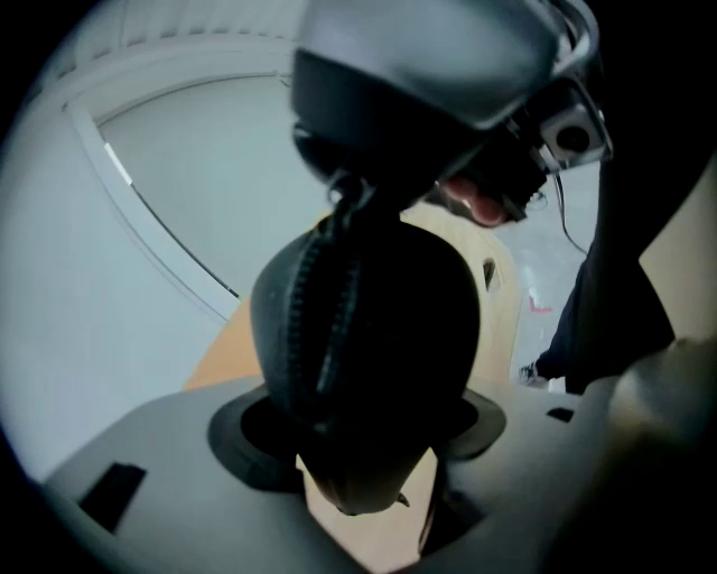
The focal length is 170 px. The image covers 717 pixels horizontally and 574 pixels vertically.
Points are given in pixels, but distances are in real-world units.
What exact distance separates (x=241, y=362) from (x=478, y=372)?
72.8 centimetres

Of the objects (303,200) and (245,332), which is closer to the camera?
(245,332)

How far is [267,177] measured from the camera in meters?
0.84

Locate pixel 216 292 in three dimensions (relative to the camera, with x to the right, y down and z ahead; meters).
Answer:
(-0.558, 0.030, 0.547)

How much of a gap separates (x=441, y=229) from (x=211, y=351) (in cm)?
95.9

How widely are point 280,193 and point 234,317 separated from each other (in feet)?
2.53

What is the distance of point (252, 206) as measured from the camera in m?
0.81

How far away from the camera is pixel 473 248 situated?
0.43m

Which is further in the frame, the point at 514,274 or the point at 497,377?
the point at 514,274

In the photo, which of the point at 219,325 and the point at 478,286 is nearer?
the point at 478,286

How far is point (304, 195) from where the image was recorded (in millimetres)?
1015

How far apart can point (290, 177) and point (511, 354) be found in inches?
50.96

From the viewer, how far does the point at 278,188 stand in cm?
89.7

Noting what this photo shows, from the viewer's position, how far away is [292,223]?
972 millimetres

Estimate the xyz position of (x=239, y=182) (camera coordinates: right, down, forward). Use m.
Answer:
(-0.678, -0.577, 0.750)

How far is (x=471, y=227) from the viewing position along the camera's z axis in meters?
0.49

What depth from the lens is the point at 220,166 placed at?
672mm

